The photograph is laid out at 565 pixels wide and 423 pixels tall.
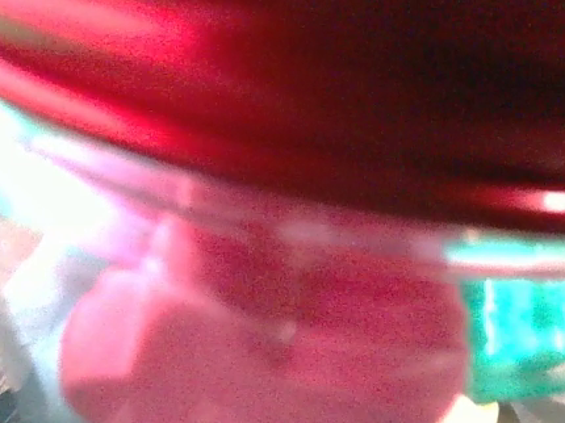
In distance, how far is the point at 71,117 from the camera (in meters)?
0.188

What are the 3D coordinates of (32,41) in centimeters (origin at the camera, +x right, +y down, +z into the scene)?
(-10.0, -6.8, 19.8)

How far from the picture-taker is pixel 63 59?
19.6cm

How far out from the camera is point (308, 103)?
0.197m

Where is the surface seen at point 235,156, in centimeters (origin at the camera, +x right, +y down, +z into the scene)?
(-1.7, -2.0, 18.7)

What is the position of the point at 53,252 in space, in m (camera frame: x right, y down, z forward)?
(-0.065, 0.012, 0.144)

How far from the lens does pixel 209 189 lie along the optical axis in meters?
0.176

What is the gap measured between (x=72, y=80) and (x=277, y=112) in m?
0.080

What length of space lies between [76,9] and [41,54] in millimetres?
23

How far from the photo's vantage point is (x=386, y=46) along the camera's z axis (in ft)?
0.644

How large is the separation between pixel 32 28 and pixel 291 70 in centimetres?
10.5

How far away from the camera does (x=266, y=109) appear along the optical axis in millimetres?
196

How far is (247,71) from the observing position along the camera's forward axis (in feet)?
0.645

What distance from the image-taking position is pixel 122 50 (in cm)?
19.7

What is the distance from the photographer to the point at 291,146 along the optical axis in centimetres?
19.2
